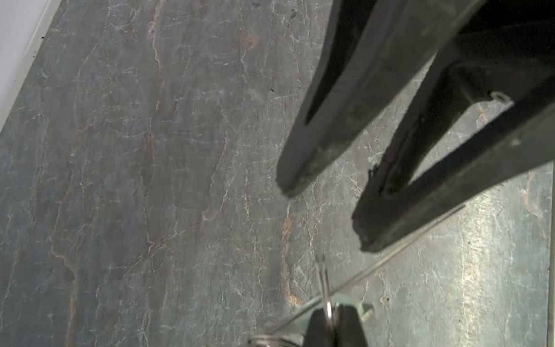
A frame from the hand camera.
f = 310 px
How far from the camera would you say the spot at pixel (63, 107) is?

Approx. 0.467 m.

does the camera sit more than 0.21 m from the spot at pixel (419, 311)

Yes.

Guess how far the spot at pixel (32, 324) is from the lens.

Approx. 0.416 m.

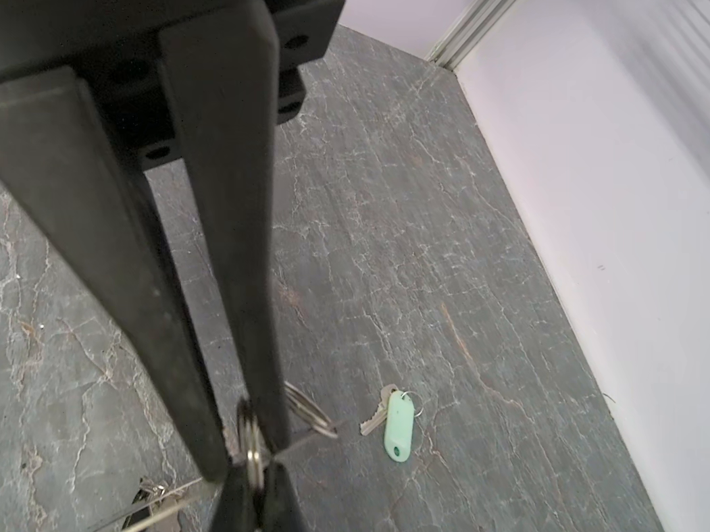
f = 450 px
How far from the camera would you say the spot at pixel (578, 223) is?

Approx. 0.615 m.

does the camera sit more than 0.2 m from the pale green tag located at (398, 424)

Yes.

Guess how far the spot at pixel (342, 304) is from the lens.

Approx. 0.393 m.

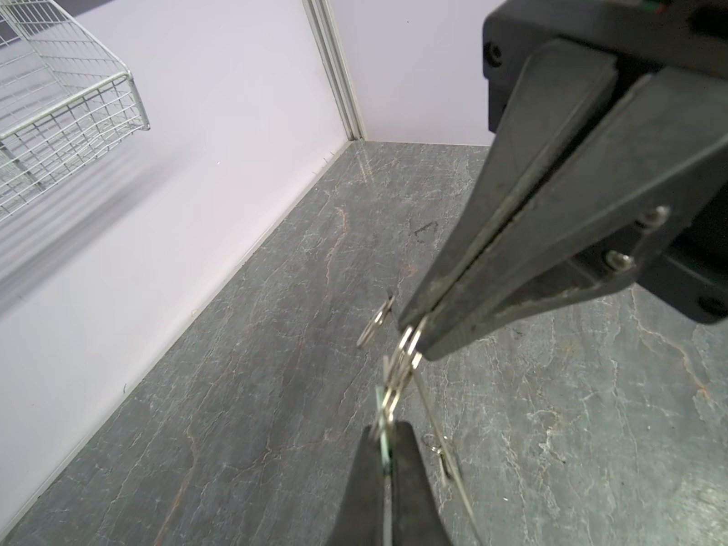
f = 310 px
How far from the camera would you say the spot at pixel (408, 230) is?

Approx. 0.503 m.

does the camera sit more than 0.39 m from the spot at pixel (222, 109)

Yes.

Guess how far the spot at pixel (539, 482) is from the lens.

Approx. 0.261 m.

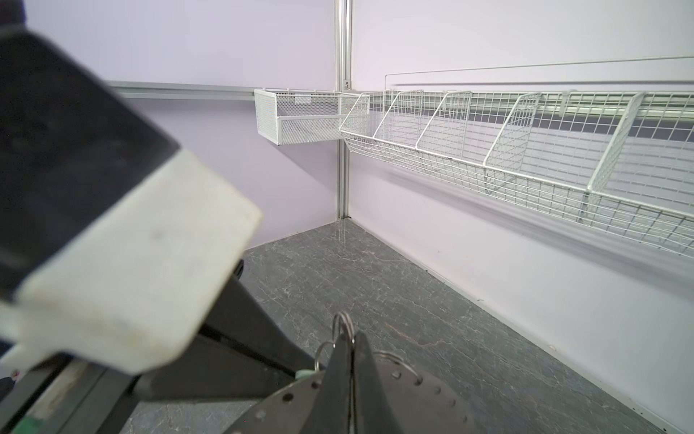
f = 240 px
How far from the camera would you say the spot at pixel (382, 296) is?

Approx. 0.539 m.

does the camera sit more than 0.4 m from the spot at pixel (362, 207)

Yes.

Guess how far the spot at pixel (137, 40) is from the lens.

Approx. 0.486 m.

